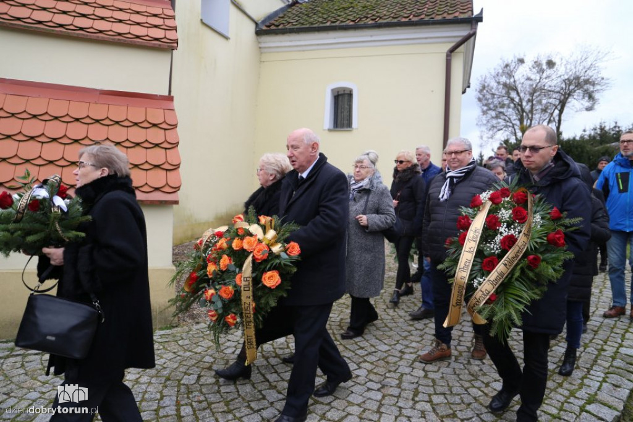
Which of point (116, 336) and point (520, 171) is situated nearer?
point (116, 336)

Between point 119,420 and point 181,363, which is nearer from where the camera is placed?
point 119,420

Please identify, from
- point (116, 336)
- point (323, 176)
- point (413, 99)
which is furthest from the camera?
point (413, 99)

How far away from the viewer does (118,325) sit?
2.35 m

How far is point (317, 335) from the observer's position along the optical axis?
9.59 ft

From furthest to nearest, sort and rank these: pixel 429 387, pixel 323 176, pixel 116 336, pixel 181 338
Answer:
1. pixel 181 338
2. pixel 429 387
3. pixel 323 176
4. pixel 116 336

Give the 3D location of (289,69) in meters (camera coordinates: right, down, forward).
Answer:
(-0.77, -4.02, 11.88)

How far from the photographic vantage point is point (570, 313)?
385 centimetres

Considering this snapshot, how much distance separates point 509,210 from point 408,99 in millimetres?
8494

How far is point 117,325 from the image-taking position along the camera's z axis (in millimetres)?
2346

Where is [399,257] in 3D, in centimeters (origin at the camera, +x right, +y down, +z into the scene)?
(112, 62, 564)

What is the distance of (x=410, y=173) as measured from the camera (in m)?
5.43

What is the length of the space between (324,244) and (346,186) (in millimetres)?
449

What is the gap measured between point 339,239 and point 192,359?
6.62ft

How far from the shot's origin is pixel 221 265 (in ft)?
9.22

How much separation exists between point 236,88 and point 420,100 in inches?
190

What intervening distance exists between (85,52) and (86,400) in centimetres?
391

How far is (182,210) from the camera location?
9.15 metres

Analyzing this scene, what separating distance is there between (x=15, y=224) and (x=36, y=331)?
22.9 inches

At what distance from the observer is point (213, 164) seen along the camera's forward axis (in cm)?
1023

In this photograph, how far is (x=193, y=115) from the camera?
30.5ft

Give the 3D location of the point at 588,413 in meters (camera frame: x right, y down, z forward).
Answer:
(2.04, 1.51, 3.13)

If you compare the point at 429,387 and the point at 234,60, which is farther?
the point at 234,60
